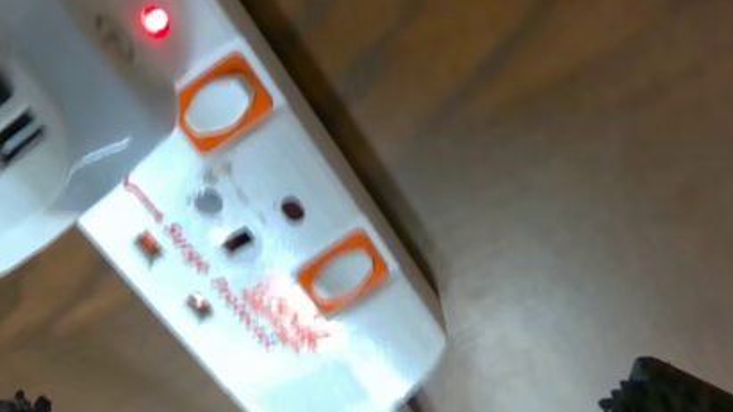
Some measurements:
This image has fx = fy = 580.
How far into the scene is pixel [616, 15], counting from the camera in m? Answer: about 0.147 m
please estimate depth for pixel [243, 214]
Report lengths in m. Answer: about 0.143 m
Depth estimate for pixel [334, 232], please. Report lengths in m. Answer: about 0.149 m
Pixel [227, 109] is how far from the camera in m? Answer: about 0.135 m
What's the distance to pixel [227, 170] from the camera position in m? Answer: about 0.139 m
